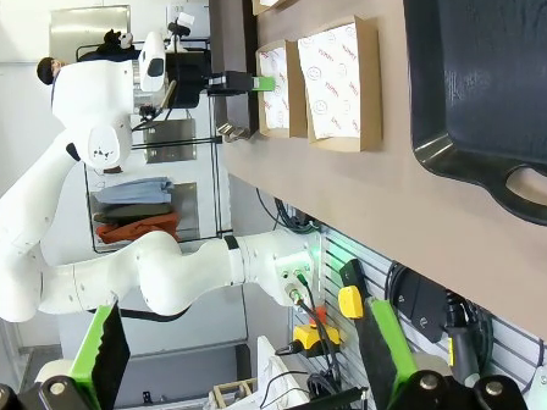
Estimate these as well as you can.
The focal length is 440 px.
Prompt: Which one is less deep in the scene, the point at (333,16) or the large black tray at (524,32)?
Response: I'd say the large black tray at (524,32).

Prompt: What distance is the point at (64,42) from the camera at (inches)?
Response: Approximately 142.9 in.

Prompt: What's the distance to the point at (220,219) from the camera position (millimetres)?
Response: Roughly 4656 mm.

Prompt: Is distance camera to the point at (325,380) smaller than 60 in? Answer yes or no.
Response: yes

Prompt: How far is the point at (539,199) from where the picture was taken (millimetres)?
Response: 271 mm or so.

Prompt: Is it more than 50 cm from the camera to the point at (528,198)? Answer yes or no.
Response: no

